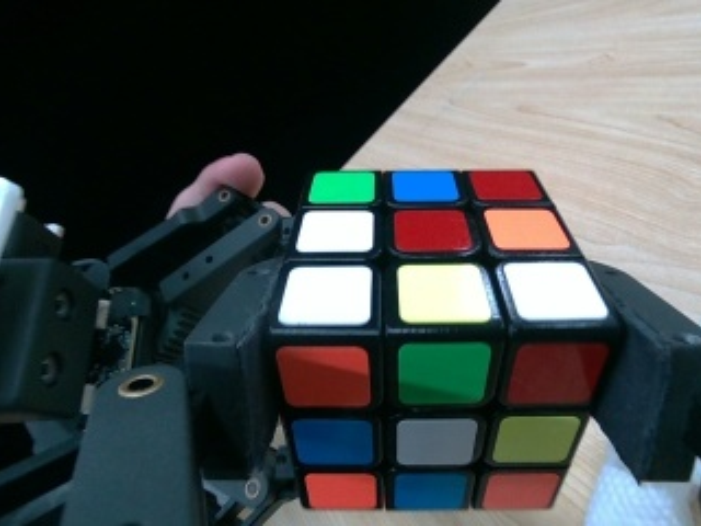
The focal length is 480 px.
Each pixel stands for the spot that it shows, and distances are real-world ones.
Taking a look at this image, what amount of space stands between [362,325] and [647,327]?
0.137ft

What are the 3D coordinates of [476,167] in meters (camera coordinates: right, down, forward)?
(0.098, -0.074, 0.361)

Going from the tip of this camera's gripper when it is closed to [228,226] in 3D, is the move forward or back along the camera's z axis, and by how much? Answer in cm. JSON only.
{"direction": "forward", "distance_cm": 6.2}

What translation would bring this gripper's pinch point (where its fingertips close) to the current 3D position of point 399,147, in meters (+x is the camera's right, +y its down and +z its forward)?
(0.030, -0.117, 0.342)

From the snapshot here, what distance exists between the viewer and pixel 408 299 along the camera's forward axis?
0.246 ft

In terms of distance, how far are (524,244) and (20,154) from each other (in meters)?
0.969

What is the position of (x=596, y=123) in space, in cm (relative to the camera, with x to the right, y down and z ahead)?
(16.6, -9.4, 30.8)

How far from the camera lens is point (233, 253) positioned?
16.1cm

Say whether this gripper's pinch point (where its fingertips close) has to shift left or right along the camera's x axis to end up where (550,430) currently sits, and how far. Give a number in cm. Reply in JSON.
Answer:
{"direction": "right", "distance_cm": 1.7}

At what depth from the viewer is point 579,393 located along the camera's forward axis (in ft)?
0.249

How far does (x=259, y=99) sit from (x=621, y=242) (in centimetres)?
89.7

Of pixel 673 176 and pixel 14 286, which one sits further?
pixel 673 176

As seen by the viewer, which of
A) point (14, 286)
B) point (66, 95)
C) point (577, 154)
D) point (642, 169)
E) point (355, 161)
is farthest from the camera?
point (66, 95)

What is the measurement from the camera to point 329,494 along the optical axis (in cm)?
9.2

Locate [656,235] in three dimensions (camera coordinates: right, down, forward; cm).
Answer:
(15.7, -1.4, 23.2)

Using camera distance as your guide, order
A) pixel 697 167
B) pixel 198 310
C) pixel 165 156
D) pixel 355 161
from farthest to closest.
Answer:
1. pixel 165 156
2. pixel 355 161
3. pixel 697 167
4. pixel 198 310

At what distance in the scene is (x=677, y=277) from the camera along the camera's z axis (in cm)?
21.2

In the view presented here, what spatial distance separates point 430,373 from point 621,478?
156 mm

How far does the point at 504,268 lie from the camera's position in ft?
0.261

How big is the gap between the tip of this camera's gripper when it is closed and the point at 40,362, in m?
0.100

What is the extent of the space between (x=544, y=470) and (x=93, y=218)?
0.977 meters

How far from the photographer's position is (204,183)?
17.8 cm

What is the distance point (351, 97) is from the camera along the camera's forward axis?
110.9 centimetres

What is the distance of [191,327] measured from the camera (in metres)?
0.167

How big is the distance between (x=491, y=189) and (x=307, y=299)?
0.046m

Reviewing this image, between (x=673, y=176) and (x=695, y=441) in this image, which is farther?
(x=673, y=176)

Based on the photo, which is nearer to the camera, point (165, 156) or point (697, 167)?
point (697, 167)
